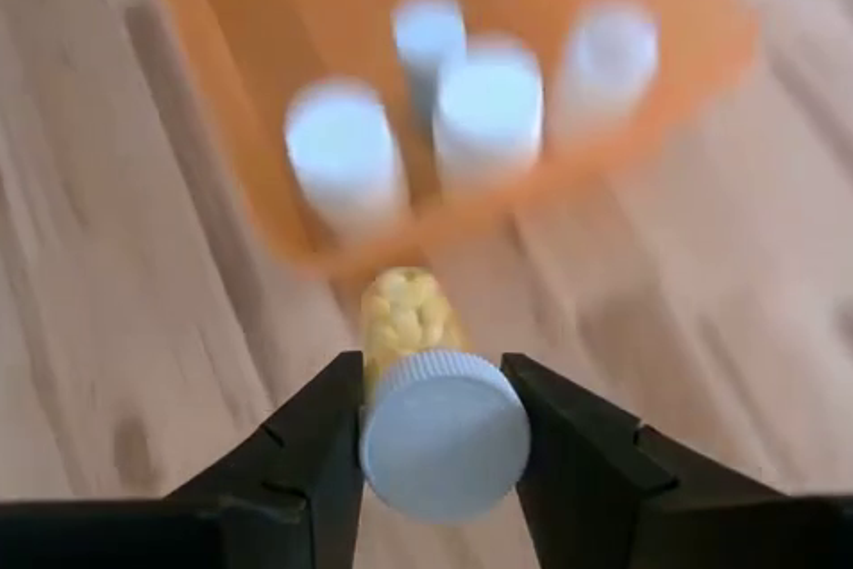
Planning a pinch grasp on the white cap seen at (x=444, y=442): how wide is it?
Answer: 0.026 m
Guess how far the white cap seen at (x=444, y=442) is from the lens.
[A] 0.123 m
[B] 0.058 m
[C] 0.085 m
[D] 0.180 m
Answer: [C] 0.085 m
